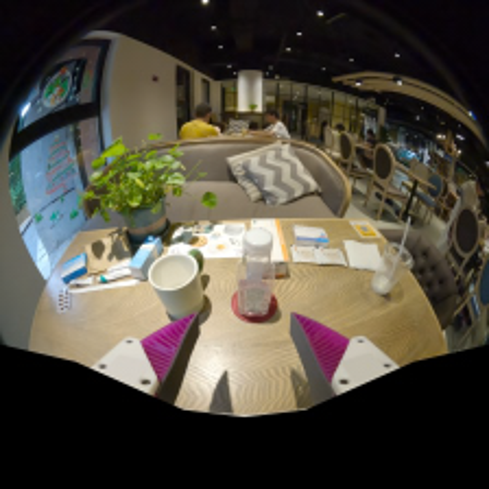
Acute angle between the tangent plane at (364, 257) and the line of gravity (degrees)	89 deg
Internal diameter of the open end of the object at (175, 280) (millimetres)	78 mm
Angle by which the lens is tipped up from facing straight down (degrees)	51 deg
